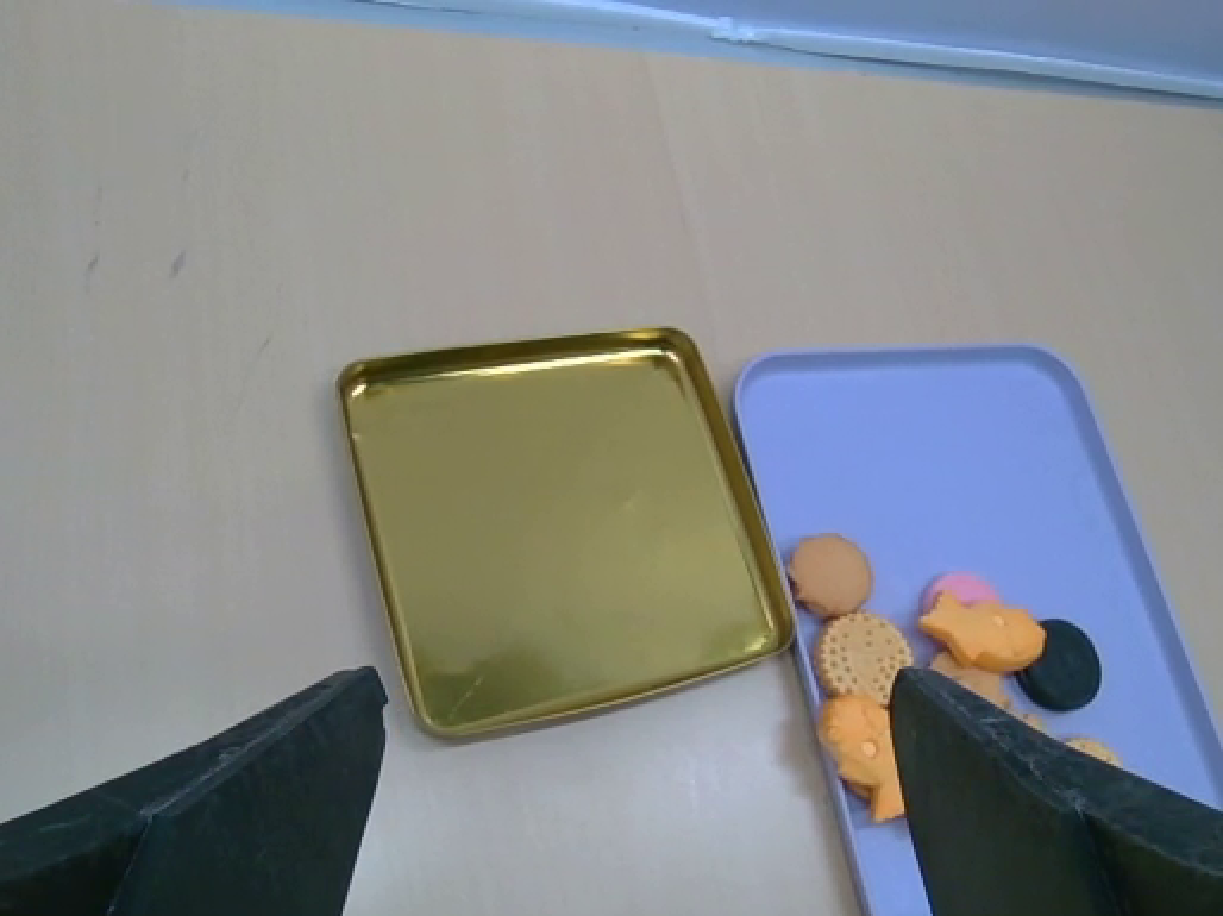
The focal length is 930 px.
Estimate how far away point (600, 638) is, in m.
0.407
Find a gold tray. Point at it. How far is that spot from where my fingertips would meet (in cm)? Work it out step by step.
Where the fingertips would meet: at (636, 686), depth: about 14.9 cm
Gold tray: at (548, 524), depth: about 41.9 cm
Ahead = object depth - fingertip depth = 41.9 - 14.9 = 27.0 cm
Right of the fingertips: about -5.0 cm
Down from the fingertips: about -4.3 cm
Total distance = sqrt(ahead^2 + right^2 + down^2) = sqrt(27.0^2 + (-5.0)^2 + (-4.3)^2) = 27.8 cm
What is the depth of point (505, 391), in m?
0.436
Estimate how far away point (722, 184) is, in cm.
52.3
